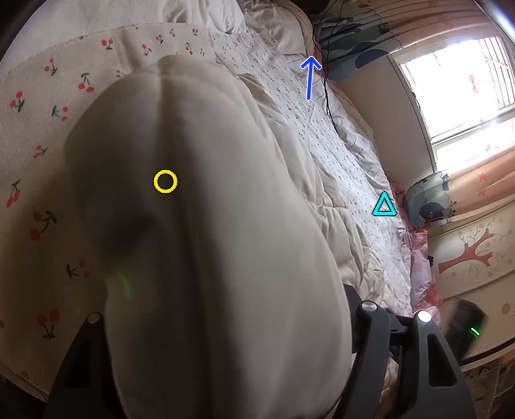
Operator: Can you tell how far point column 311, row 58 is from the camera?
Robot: 64.2 centimetres
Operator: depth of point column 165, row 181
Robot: 5.6 centimetres
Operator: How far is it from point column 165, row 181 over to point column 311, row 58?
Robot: 88.0 centimetres
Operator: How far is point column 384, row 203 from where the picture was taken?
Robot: 84.2 centimetres
